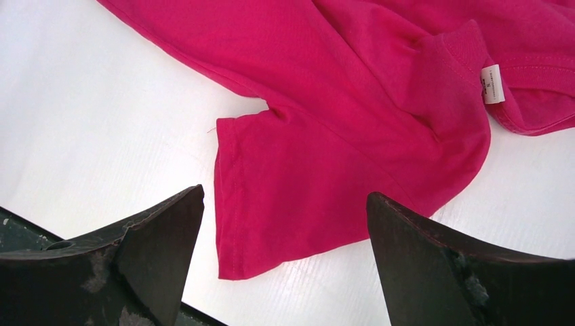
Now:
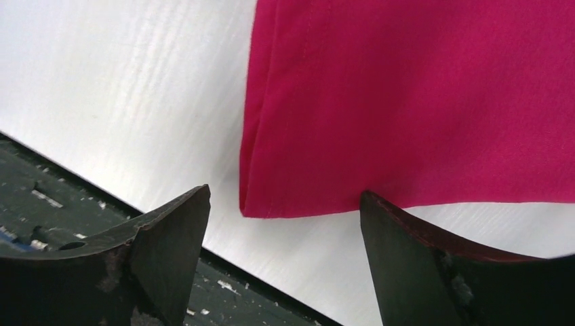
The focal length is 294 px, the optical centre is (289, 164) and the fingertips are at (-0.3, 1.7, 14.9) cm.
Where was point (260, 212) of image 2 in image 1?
[231, 277]
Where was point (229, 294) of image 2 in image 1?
out of view
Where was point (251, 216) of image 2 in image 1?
[223, 278]
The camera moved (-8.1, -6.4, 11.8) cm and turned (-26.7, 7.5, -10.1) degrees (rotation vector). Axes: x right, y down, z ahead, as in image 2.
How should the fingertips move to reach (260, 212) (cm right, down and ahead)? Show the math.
Same point in image 1: (231, 277)
Lens distortion: small
Corrected for the turn = (231, 277) rotated by (26.7, -7.5, 10.1) degrees = (187, 122)
Parallax in y = 122 - 212 = -90 px
Pixels from centre = 122 - 164 = -42 px
Depth = (focal length * move down - pixels from centre * move ahead) / parallax = (294 * (-6.4) - (-42) * 11.8) / (-90) = (-1881.6 - (-495.6)) / (-90) = -1386 / (-90) = 15.4 cm
Right of the camera = (x - centre x) * depth / focal length = (260 - 289) * 15.4 / 294 = -1.5 cm
Down from the camera = (y - centre y) * depth / focal length = (212 - 164) * 15.4 / 294 = 2.5 cm
From the fingertips = (right, down, depth) - fingertips = (-1.5, 2.5, 15.4) - (-0.3, 1.7, 14.9) = (-1.2, 0.8, 0.5) cm
Between the fingers? yes
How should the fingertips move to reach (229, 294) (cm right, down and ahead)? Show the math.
Same point in image 1: out of view, so can't triangulate
Estimated depth: about 18.8 cm
Right of the camera = (x - centre x) * depth / focal length = (229 - 289) * 18.8 / 294 = -3.8 cm
Down from the camera = (y - centre y) * depth / focal length = (294 - 164) * 18.8 / 294 = 8.3 cm
From the fingertips = (right, down, depth) - fingertips = (-3.8, 8.3, 18.8) - (-0.3, 1.7, 14.9) = (-3.5, 6.6, 3.9) cm
Between the fingers? no
